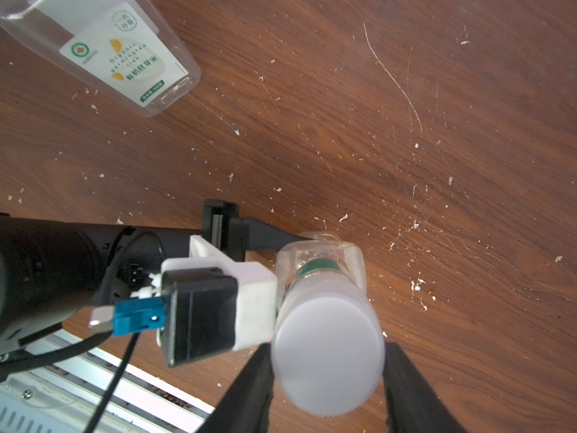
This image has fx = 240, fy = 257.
[INFO] forward reach from the fingertips to the green label at pixel (156, 87): 214 mm
[INFO] Cam-frame gripper up/down to face the green label at pixel (156, 87): Up
[INFO] L/R offset from the jaws to the green label at pixel (156, 87): 169 mm left
